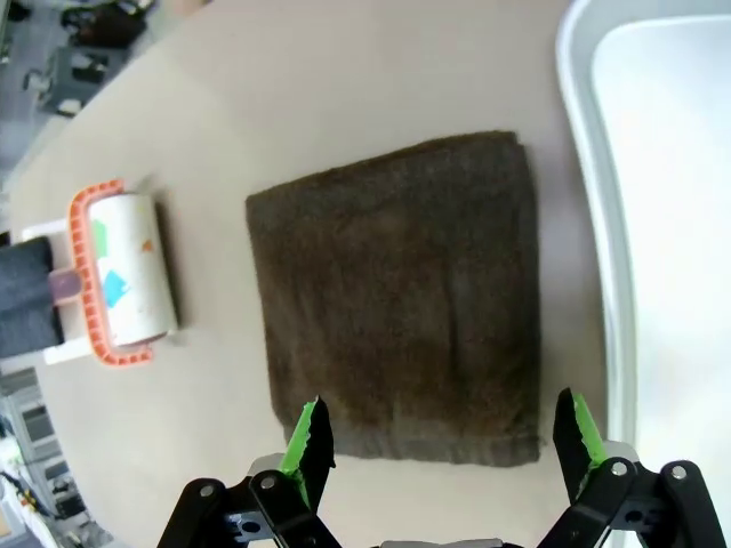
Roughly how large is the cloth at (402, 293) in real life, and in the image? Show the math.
Real span ≈ 16.2 cm
Endpoints: (384, 155), (425, 460)
Span in pixels = √((425 − 384)² + (460 − 155)²) = 308 px
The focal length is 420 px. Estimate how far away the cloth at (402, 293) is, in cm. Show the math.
Distance = focal length × real span / span in pixels = 420 × 16.2 / 308 = 22.1 cm
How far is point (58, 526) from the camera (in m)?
1.40
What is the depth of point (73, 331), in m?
0.26
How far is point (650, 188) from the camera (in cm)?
15.1
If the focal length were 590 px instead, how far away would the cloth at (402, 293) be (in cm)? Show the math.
Distance = focal length × real span / span in pixels = 590 × 16.2 / 308 = 31.0 cm
